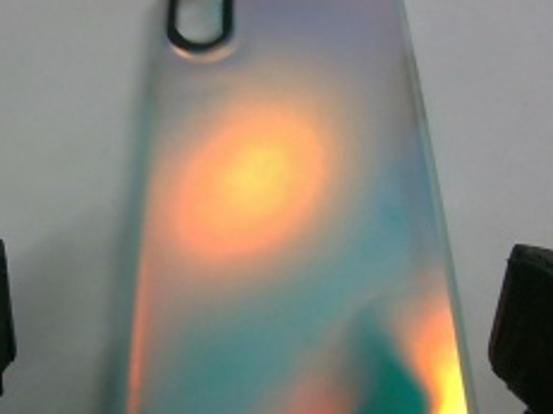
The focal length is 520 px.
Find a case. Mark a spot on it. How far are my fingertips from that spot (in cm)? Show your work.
Where the fingertips would meet: at (247, 282), depth ≈ 11.4 cm
Case: at (298, 396), depth ≈ 11.9 cm
Forward = object depth - fingertip depth = 11.9 - 11.4 = 0.5 cm
Right of the fingertips ≈ 1.2 cm
Down from the fingertips ≈ 2.7 cm
Straight-line distance = sqrt(forward^2 + right^2 + down^2) = sqrt(0.5^2 + 1.2^2 + 2.7^2) = 3.0 cm
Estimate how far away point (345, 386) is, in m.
0.120
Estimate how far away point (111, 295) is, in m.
0.129
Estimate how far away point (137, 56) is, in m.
0.160
